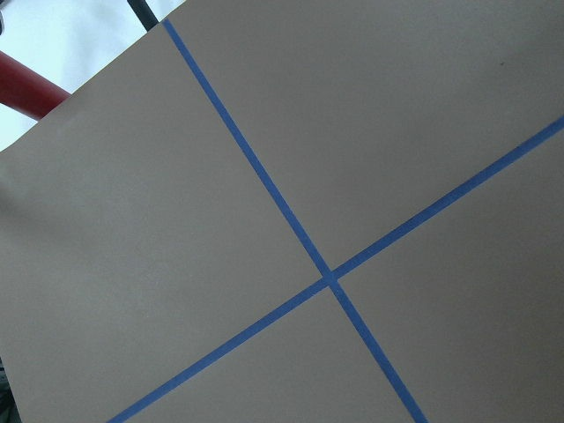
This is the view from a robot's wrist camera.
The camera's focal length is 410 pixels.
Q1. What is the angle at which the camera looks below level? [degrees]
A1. 70°

